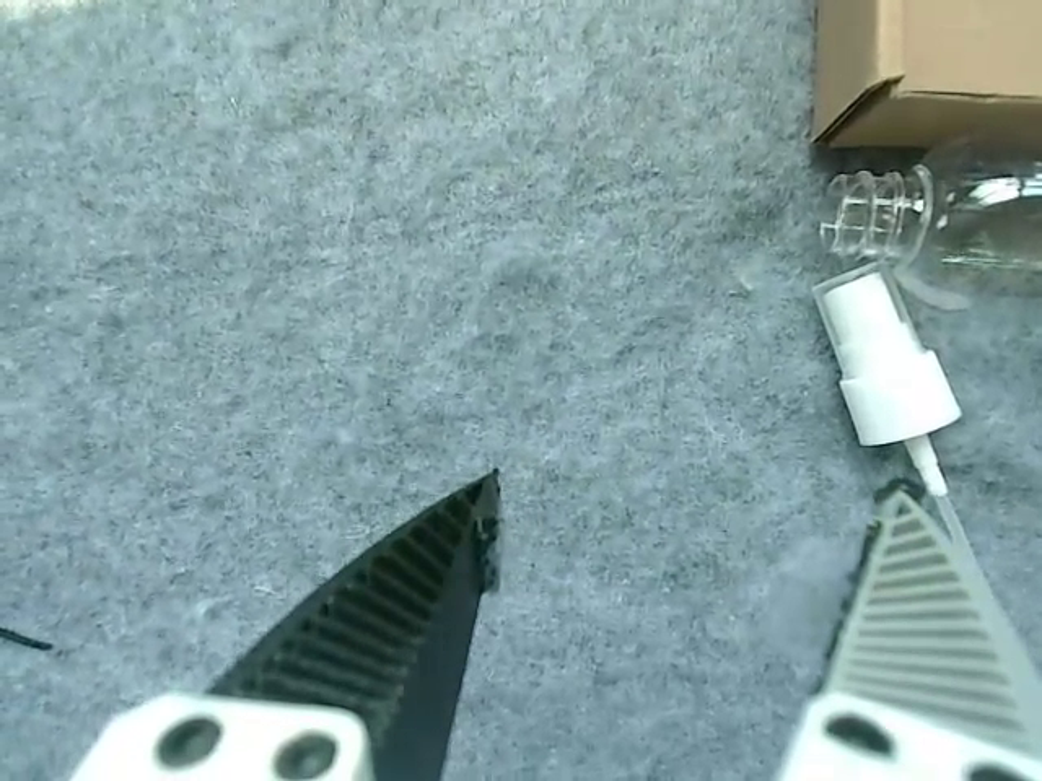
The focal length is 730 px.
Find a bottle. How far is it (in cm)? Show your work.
Location: (953, 223)
Edge pixels: (930, 153), (930, 303)
Apparent span = 303 - 153 = 150 px
Real span: about 3.5 cm
Depth = focal length * real span / apparent span = 730 * 3.5 / 150 = 17.0 cm
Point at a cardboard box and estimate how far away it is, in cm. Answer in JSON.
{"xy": [914, 72], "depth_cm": 14.3}
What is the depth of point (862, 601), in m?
0.095
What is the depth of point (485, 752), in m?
0.200
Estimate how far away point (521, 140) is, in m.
0.191
